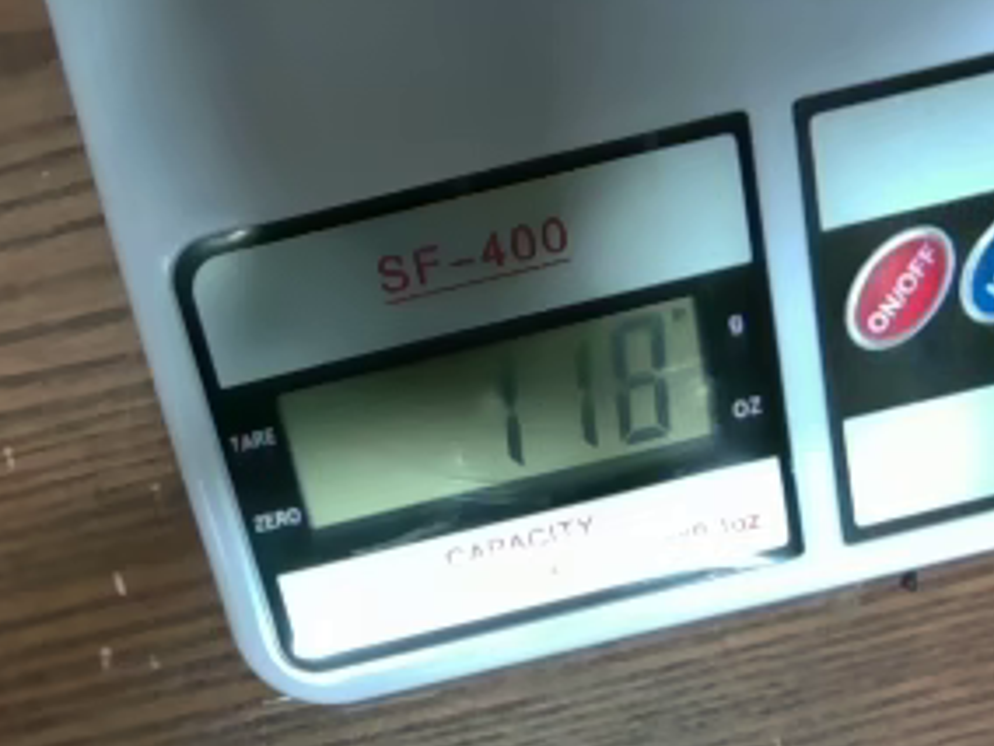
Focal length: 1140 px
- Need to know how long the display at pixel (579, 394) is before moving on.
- 5 centimeters
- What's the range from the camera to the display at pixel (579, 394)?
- 14 centimeters
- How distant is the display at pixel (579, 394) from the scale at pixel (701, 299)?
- 2 centimeters
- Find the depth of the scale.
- 14 centimeters
